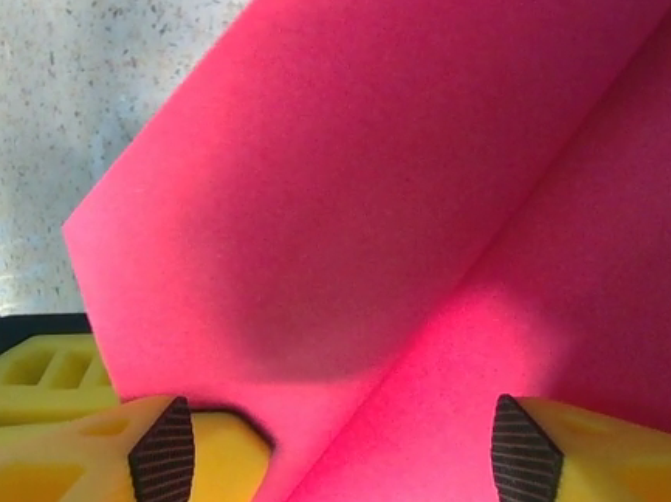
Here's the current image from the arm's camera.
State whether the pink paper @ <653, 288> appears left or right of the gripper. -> right
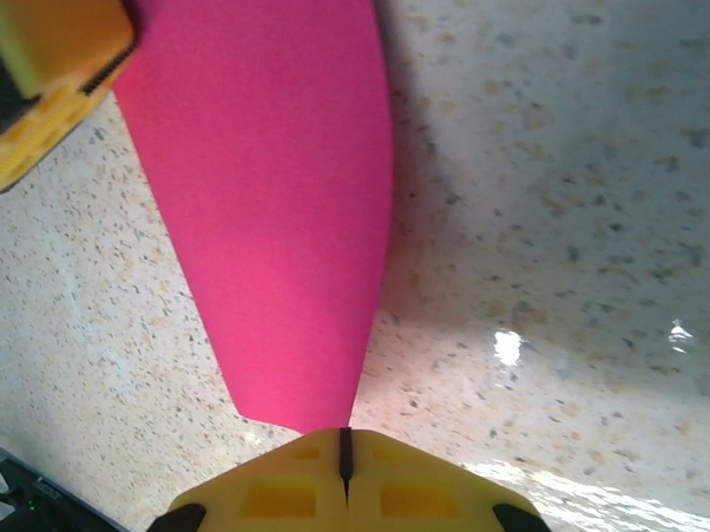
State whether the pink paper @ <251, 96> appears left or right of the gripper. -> left
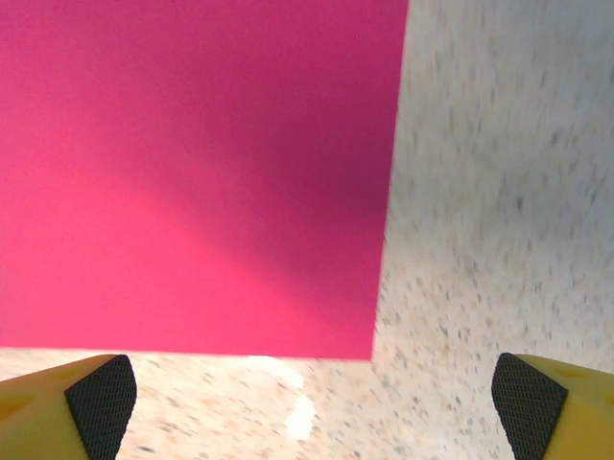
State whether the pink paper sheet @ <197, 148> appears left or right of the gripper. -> left
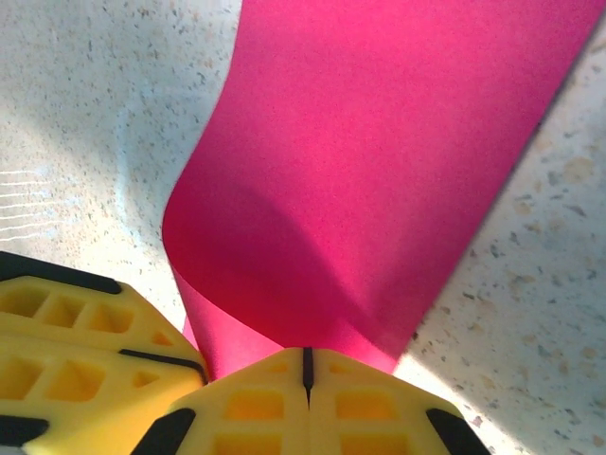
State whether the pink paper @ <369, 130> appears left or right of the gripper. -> right
